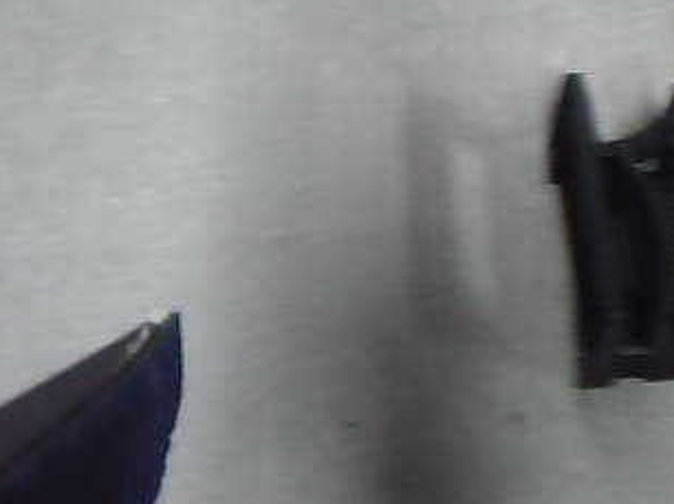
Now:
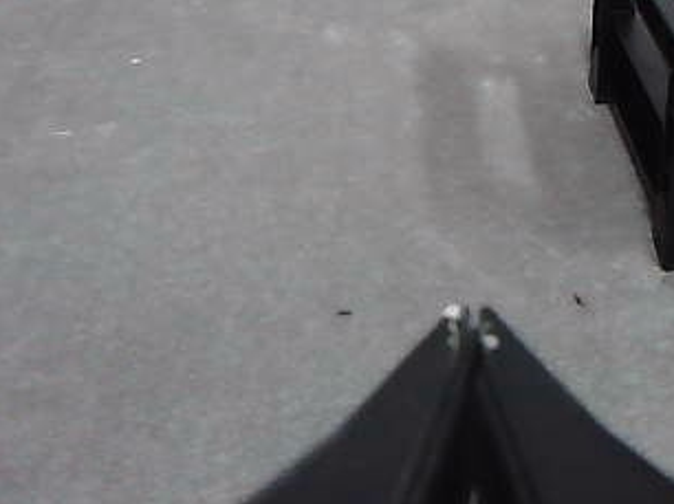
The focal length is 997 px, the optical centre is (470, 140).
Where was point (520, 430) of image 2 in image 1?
on the gripper
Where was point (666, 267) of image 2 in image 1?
[582, 386]
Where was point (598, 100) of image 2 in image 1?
[548, 181]
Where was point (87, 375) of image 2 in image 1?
[176, 478]
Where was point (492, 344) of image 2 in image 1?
on the gripper
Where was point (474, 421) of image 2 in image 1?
on the gripper
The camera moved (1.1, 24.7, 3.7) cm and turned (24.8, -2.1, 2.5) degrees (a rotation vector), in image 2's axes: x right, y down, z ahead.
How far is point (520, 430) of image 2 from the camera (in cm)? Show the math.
Match in image 1: it moves with the camera, so can't triangulate
Depth by eye ≈ 9.5 cm
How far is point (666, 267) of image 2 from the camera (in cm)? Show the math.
Match in image 1: (582, 386)
Lens distortion: small
Corrected for the turn = (582, 386) rotated by (-24.8, 2.1, -2.5) degrees = (676, 933)
Shift in y = 933 - 267 = 666 px
Pixels from centre = 933 - 140 = 793 px
Depth = (focal length · move down - pixels from centre · move ahead) / shift = (997 · 24.7 - 793 · 3.7) / 666 = (24625.9 - 2934.1) / 666 = 21691.8 / 666 = 32.6 cm
